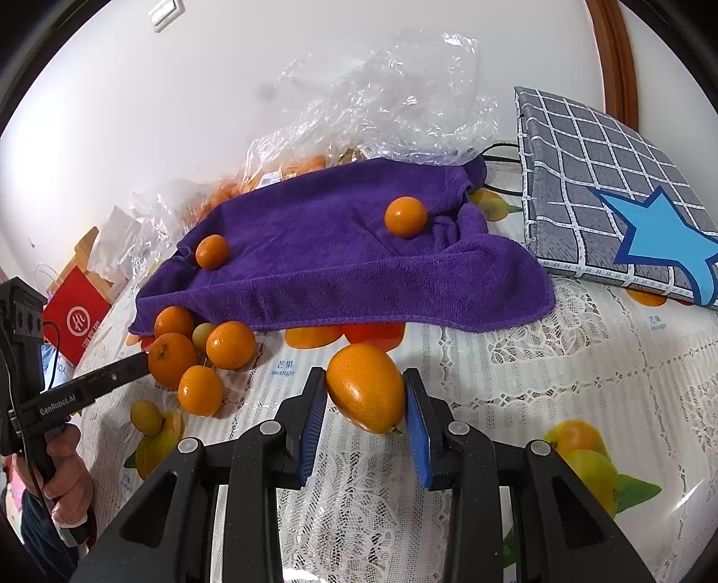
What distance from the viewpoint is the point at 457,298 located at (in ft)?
0.46

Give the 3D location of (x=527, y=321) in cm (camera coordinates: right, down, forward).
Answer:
(9.2, 0.9, 13.7)

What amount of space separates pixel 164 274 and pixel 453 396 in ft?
1.03

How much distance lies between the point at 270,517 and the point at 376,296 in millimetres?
129

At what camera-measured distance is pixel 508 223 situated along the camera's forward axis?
209mm

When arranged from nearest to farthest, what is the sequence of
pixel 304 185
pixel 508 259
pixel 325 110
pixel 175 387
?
1. pixel 508 259
2. pixel 175 387
3. pixel 304 185
4. pixel 325 110

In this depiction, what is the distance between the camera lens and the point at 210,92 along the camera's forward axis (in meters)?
0.36

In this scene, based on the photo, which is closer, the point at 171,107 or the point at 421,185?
the point at 421,185

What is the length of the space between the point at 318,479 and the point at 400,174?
28.6cm

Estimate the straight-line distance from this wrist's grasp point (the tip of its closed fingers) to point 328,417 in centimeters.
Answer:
3.0

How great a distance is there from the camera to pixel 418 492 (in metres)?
0.10

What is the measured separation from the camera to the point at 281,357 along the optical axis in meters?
0.17

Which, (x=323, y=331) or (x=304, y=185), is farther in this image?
(x=304, y=185)

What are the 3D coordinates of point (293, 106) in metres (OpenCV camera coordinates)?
(-0.116, -0.326, 0.357)

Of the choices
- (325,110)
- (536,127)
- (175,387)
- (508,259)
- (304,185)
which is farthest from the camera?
(325,110)

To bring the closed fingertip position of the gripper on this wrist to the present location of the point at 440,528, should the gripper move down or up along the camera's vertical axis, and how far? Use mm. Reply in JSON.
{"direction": "down", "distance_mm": 55}

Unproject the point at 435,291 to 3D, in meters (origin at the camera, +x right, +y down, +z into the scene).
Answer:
(0.038, -0.007, 0.145)

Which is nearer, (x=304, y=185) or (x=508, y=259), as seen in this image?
(x=508, y=259)

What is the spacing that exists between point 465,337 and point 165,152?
2.371 ft

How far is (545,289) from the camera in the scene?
0.453ft

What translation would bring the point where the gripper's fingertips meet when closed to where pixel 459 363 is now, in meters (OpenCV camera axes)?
(0.049, -0.006, 0.008)

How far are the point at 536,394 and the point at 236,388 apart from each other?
178 millimetres

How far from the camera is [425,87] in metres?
0.24

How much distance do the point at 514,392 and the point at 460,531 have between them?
9.4cm

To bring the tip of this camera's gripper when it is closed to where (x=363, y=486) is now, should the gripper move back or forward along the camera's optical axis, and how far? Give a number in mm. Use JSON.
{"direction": "back", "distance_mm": 24}

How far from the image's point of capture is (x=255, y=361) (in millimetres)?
178

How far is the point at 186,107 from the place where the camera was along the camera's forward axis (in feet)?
1.25
